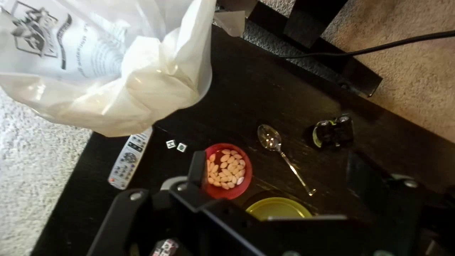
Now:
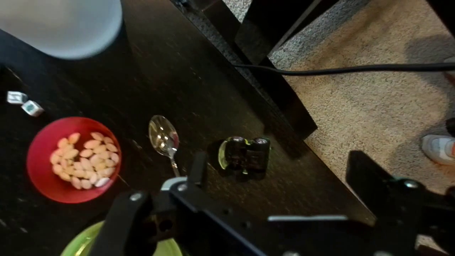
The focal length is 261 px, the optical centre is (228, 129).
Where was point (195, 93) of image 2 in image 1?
[279, 99]
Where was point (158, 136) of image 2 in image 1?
[267, 140]
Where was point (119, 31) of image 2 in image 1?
[212, 75]
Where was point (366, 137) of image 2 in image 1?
[436, 67]
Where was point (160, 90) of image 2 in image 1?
[254, 105]
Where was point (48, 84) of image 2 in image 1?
[183, 128]
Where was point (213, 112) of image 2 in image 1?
[297, 107]
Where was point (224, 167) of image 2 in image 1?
[319, 145]
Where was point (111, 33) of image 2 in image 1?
[209, 82]
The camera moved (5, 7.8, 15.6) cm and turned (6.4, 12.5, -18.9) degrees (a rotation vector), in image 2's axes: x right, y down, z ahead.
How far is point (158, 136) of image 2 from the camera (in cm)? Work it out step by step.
Match in image 1: (267, 140)
Lens distortion: small
Without the rotation = (267, 140) rotated by (-6.4, -12.5, 18.9) degrees = (200, 172)
Parallax in x = 200 − 158 = 42 px
Pixels from centre = 200 − 228 = -28 px
Depth = (focal length × move right − pixels from centre × move ahead) / parallax = (261 × 5 − (-28) × 15.6) / 42 = (1305 − (-436.8)) / 42 = 1741.8 / 42 = 41.5 cm
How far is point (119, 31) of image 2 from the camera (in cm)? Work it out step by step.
Match in image 1: (212, 75)
Lens distortion: small
Without the rotation = (212, 75) rotated by (-6.4, -12.5, 18.9) degrees = (169, 92)
Parallax in y = 92 − 31 = 61 px
Pixels from centre = 92 − 129 = -37 px
Depth = (focal length × move down − pixels from centre × move ahead) / parallax = (261 × 7.8 − (-37) × 15.6) / 61 = (2035.8 − (-577.2)) / 61 = 2613 / 61 = 42.8 cm
